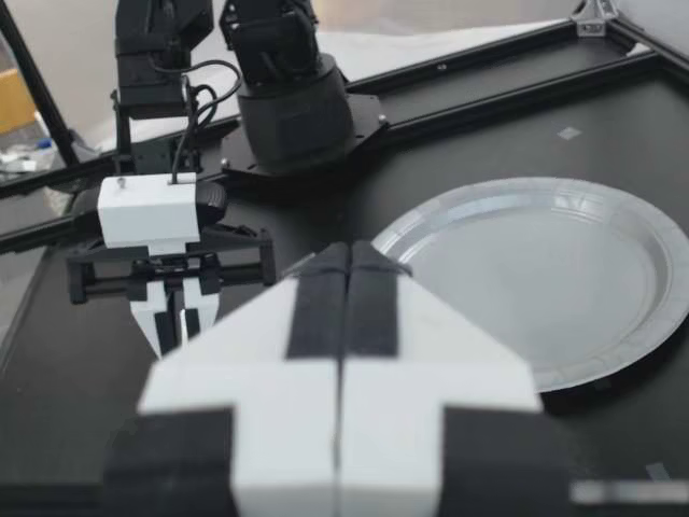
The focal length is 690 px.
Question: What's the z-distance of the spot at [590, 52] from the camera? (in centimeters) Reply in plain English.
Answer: Seen from the camera, the spot at [590, 52] lies at a depth of 86 cm.

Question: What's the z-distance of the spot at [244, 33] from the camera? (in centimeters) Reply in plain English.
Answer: Measured from the camera, the spot at [244, 33] is 68 cm away.

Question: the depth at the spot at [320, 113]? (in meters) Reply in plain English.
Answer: The camera is separated from the spot at [320, 113] by 0.75 m.

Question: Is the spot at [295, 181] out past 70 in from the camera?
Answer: no

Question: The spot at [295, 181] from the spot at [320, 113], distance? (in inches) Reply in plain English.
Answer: The estimated distance from the spot at [320, 113] to the spot at [295, 181] is 3 in.

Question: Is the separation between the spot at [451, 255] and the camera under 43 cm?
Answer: no

